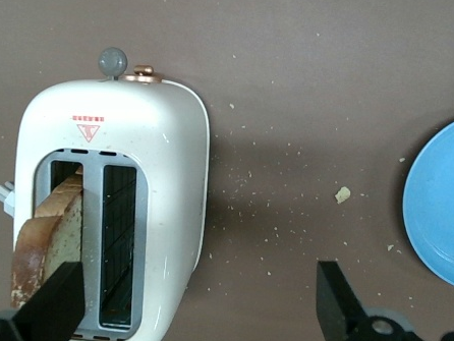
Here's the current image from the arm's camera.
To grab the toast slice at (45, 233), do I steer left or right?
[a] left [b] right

[a] left

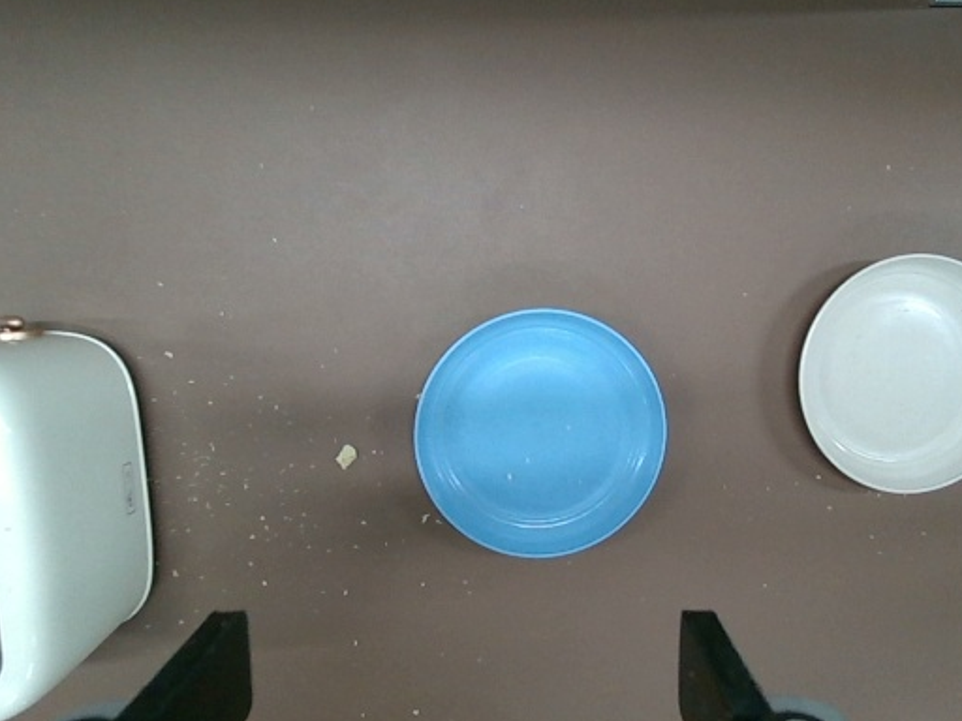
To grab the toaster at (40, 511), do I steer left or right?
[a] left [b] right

[a] left

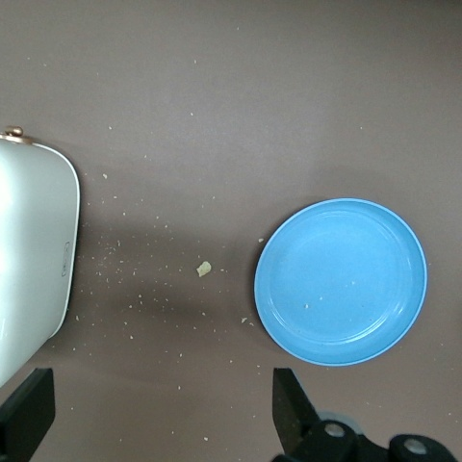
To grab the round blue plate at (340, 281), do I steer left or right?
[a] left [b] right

[b] right

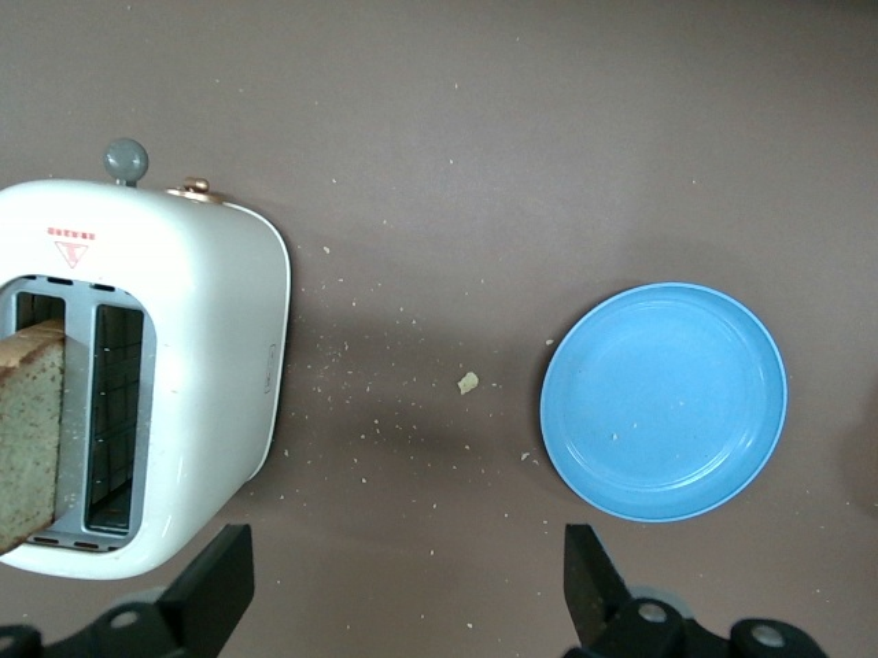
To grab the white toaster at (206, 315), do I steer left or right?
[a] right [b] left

[b] left

